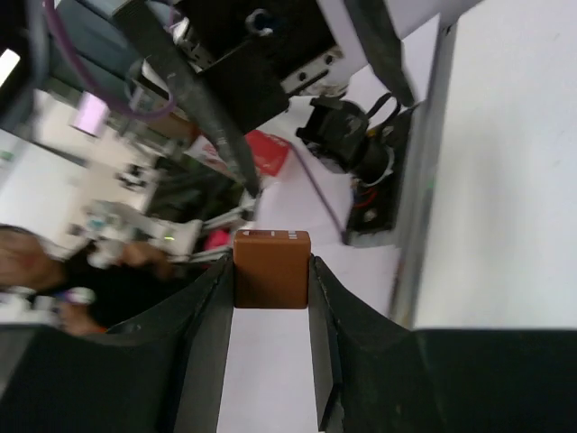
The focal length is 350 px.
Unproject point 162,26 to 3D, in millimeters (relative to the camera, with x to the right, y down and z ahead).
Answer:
(-67, -104, 187)

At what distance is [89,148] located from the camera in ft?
12.28

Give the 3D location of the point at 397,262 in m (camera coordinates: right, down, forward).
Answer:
(0.137, 0.051, 0.446)

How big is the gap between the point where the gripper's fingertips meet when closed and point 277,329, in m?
0.48

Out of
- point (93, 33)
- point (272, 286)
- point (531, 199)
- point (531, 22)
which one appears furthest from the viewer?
point (93, 33)

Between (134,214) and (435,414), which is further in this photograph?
(134,214)

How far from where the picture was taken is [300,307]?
0.14 meters

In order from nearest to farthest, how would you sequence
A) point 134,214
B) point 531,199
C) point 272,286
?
point 272,286, point 531,199, point 134,214

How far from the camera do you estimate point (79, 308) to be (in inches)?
36.48

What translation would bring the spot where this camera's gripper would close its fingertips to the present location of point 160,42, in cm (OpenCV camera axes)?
(-6.3, -11.3, 3.9)

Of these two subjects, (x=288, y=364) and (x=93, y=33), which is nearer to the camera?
(x=288, y=364)

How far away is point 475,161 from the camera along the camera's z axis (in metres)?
0.41

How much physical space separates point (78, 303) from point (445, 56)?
100.7 cm

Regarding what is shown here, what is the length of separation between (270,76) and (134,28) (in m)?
0.08

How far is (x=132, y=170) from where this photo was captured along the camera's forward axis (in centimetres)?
356.9

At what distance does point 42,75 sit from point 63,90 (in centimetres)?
22.2

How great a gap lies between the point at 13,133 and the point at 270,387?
4.16 metres

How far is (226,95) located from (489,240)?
296 millimetres

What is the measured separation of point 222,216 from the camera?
1.03 metres

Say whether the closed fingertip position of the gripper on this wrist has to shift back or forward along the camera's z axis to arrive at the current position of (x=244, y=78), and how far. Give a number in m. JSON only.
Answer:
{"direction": "forward", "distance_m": 0.072}

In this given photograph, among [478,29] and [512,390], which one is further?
[478,29]

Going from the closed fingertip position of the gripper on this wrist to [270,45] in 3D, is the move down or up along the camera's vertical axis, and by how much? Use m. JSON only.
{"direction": "up", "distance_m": 0.129}

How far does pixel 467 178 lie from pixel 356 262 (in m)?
0.18

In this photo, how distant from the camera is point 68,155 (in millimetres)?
3660

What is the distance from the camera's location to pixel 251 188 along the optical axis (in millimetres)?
185

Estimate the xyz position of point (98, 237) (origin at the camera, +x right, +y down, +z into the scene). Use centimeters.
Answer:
(-50.6, 4.2, 93.4)

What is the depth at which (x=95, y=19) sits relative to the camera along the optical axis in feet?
11.28
